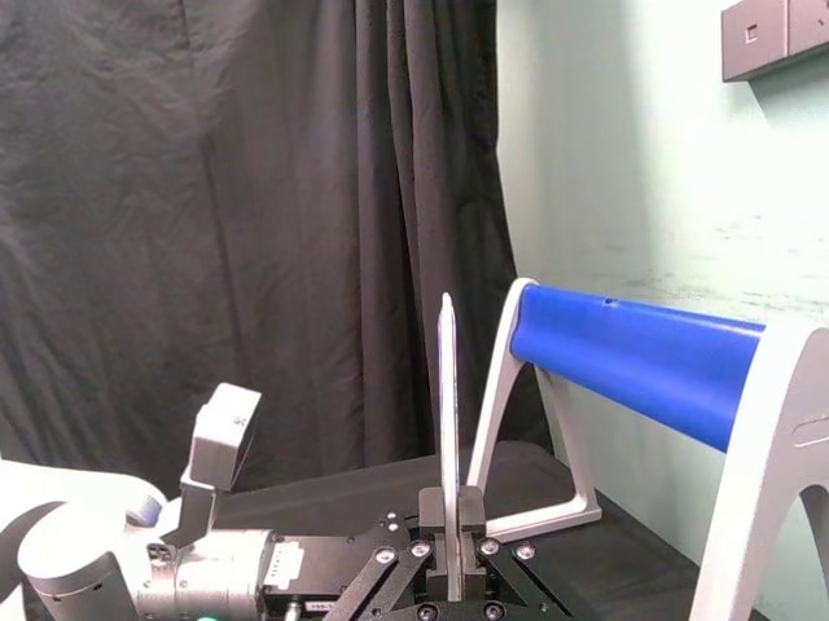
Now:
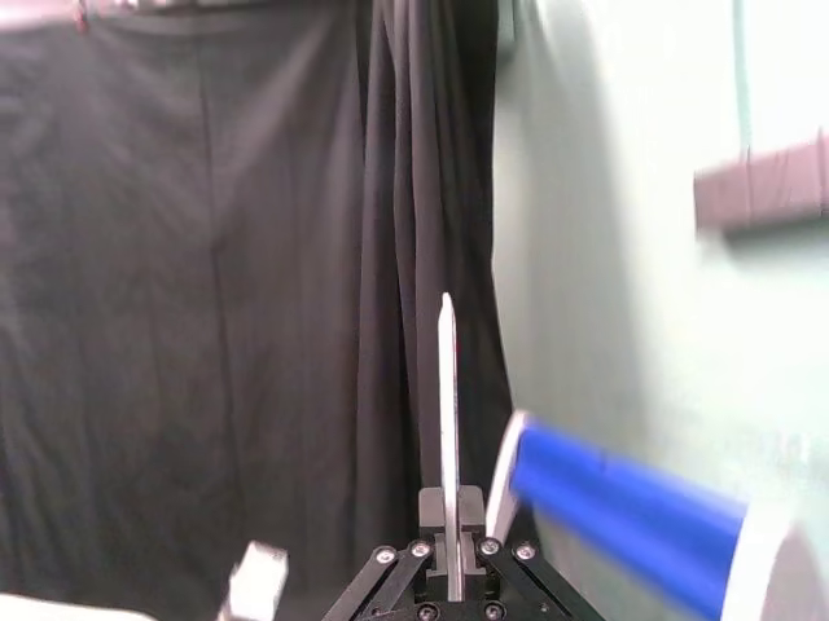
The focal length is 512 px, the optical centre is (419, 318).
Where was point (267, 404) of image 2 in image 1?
[272, 308]
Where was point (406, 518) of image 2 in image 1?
[414, 414]
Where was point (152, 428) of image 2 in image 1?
[160, 337]
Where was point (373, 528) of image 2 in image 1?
[382, 428]
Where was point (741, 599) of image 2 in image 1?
[754, 412]
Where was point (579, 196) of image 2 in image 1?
[592, 65]
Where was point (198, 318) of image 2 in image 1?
[195, 224]
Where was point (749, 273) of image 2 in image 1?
[779, 126]
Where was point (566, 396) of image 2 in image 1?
[577, 288]
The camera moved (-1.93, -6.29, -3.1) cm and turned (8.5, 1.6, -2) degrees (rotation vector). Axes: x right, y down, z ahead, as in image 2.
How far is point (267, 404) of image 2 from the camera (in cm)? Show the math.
Same point in image 1: (272, 308)
Lens distortion: small
With the camera's turn undone = (272, 308) rotated by (-8.5, -1.6, 2) degrees = (254, 379)
Disparity in y = 379 − 404 = -25 px
Pixels from centre = 379 − 318 = 61 px
Depth = (focal length × move down − pixels from centre × move ahead) / disparity = (512 × (-6.29) − 61 × (-3.1)) / (-25) = (-3220.48 − (-189.1)) / (-25) = -3031.38 / (-25) = 121.3 cm
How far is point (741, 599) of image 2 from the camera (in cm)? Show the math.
Same point in image 1: (754, 412)
Lens distortion: small
With the camera's turn undone = (754, 412) rotated by (-8.5, -1.6, 2) degrees = (742, 503)
Disparity in y = 503 − 599 = -96 px
Pixels from centre = 503 − 318 = 185 px
Depth = (focal length × move down − pixels from centre × move ahead) / disparity = (512 × (-6.29) − 185 × (-3.1)) / (-96) = (-3220.48 − (-573.5)) / (-96) = -2646.98 / (-96) = 27.6 cm
